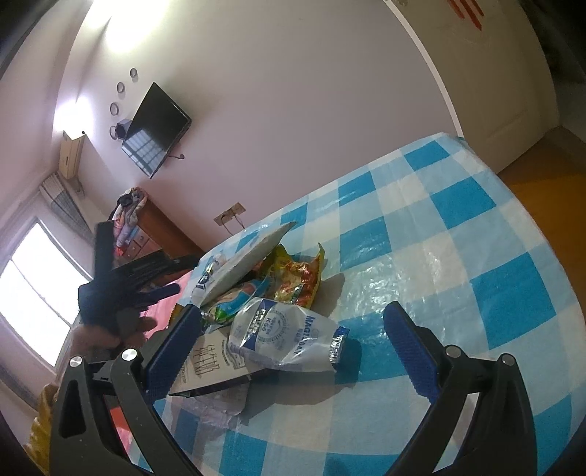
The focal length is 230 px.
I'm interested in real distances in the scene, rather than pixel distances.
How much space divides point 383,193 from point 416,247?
0.10 metres

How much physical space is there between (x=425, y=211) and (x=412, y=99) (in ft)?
3.79

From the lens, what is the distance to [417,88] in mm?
867

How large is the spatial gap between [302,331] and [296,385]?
0.05 meters

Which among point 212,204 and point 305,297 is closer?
point 305,297

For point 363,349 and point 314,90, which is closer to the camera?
point 363,349

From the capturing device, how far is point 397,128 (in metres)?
1.07

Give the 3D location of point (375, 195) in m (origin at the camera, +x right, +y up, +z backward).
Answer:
(0.102, 0.060, -0.270)

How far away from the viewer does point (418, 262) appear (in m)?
0.17

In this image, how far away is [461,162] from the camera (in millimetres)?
201

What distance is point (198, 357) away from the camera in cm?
18.3

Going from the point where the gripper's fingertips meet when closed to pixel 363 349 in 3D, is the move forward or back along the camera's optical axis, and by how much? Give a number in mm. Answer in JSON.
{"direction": "forward", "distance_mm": 23}

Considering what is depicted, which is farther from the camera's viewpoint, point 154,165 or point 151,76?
point 154,165

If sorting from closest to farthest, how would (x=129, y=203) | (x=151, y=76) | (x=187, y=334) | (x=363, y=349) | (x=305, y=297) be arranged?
1. (x=187, y=334)
2. (x=363, y=349)
3. (x=305, y=297)
4. (x=151, y=76)
5. (x=129, y=203)

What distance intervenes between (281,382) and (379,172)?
289 mm

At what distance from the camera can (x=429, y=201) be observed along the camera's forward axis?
0.20 meters

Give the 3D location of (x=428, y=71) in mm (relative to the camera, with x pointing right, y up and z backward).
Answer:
(707, 909, -770)

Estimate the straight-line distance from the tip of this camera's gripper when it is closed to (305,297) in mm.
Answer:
73

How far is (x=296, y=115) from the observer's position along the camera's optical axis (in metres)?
1.15

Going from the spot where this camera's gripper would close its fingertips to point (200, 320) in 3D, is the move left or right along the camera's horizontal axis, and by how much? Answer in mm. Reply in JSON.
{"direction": "left", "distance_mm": 51}

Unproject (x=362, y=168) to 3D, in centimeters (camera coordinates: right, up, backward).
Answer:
(10.7, 11.8, -33.5)

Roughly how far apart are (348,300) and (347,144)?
1.23m

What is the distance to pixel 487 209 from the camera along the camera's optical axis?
14.7 centimetres

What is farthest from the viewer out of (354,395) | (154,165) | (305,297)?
(154,165)

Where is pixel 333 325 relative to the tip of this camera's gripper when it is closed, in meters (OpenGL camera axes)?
(0.028, -0.026, -0.033)

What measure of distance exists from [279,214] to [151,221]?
1950mm

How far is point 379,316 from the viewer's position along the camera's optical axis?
16.3cm
